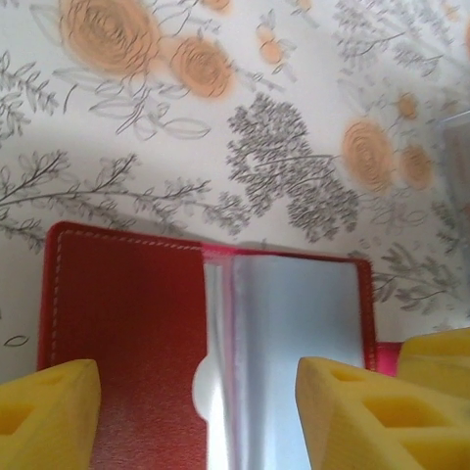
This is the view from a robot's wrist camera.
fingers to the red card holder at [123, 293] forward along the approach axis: 3.7 cm
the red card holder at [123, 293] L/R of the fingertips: Left
